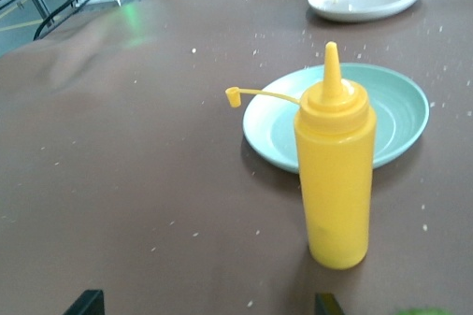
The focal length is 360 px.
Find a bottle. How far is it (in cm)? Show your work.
Pixel: (335, 118)
Edge pixels: (297, 153), (372, 158)
Apparent size = sqrt((372 - 297)^2 + (158 - 153)^2) = 75 px
True size: about 4.4 cm
Distance = focal length * true size / apparent size = 360 * 4.4 / 75 = 21.1 cm
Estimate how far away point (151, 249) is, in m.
0.35
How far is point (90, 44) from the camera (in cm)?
81.6
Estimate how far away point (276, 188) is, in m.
0.37
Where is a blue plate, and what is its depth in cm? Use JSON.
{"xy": [399, 102], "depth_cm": 40.7}
